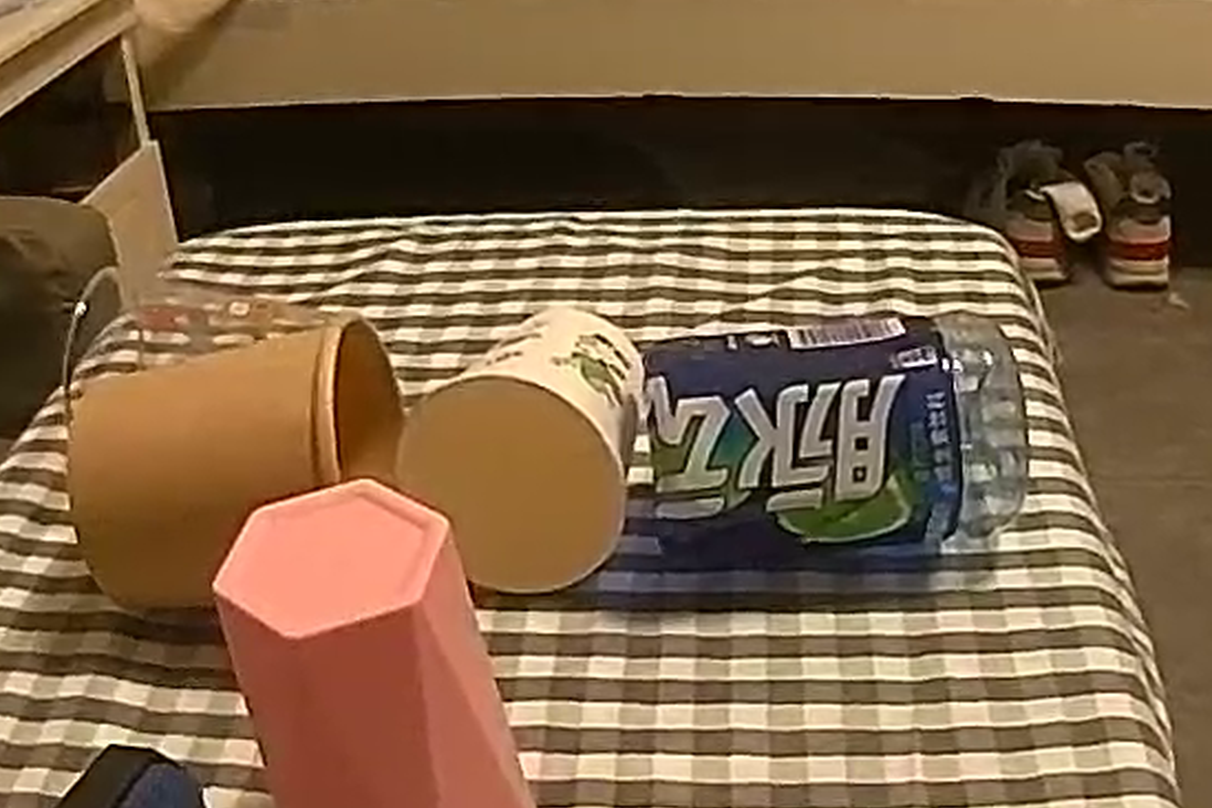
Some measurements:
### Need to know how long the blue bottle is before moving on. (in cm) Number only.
11.2

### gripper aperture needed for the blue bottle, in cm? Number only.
7.4

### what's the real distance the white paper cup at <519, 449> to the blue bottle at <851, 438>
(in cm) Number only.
9.5

